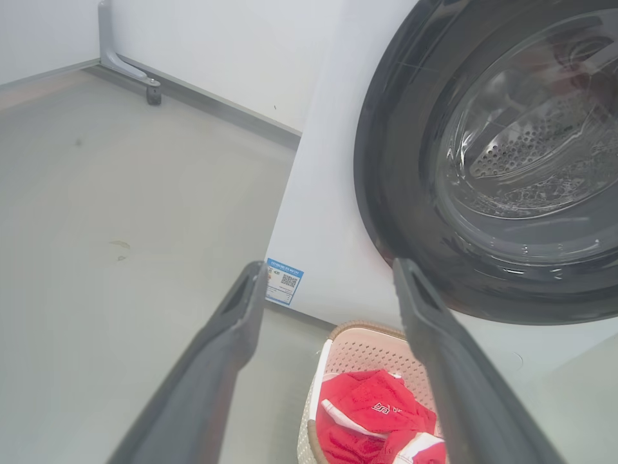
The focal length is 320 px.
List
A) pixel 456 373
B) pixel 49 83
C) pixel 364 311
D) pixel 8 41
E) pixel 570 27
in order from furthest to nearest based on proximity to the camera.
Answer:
pixel 49 83 > pixel 8 41 > pixel 364 311 > pixel 570 27 > pixel 456 373

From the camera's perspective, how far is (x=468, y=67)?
0.30m

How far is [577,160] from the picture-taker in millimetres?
359

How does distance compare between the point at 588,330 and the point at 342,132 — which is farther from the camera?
the point at 588,330

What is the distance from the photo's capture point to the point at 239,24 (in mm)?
989

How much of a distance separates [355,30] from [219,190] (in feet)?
2.19

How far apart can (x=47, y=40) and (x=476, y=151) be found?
117.2cm

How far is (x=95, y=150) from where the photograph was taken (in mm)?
879

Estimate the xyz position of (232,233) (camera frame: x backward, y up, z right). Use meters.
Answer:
(-0.799, -0.005, -0.188)

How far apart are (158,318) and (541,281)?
24.19 inches

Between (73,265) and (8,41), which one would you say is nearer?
(73,265)

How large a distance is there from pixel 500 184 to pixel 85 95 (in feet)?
4.05

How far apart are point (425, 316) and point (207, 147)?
108.7 cm

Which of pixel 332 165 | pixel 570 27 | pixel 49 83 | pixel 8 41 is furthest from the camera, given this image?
pixel 49 83

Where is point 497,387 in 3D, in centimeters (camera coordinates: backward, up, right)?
(-5.6, -3.0, 3.7)

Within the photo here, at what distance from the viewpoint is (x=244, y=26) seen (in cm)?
98.7

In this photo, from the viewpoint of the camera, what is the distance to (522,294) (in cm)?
38.5

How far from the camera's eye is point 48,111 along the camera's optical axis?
0.94 metres

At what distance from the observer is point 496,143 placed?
38.2 centimetres

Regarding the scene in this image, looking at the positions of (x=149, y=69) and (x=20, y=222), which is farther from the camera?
(x=149, y=69)

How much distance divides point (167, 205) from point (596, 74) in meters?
0.83

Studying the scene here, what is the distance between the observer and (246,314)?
0.273 ft

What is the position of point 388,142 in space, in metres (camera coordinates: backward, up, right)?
(-0.352, 0.101, 0.090)
